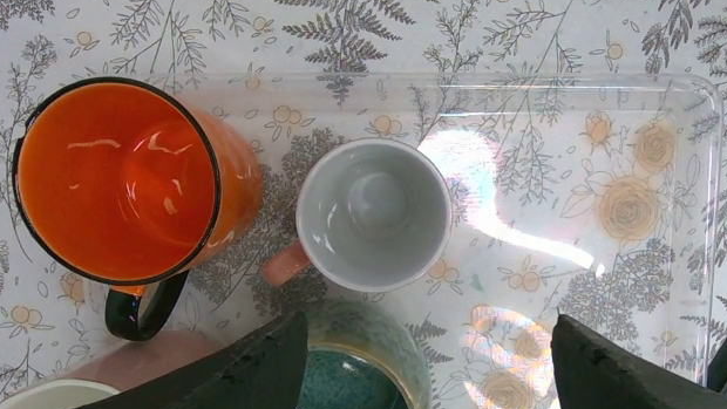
After rotating the image 360 degrees, is the white cup @ column 374, row 205 on the right or left of the orange mug @ column 136, row 174? Answer: right
Tapping the orange mug @ column 136, row 174 on its left edge sends it which way, away from the centre or toward the centre of the image? Answer: toward the centre
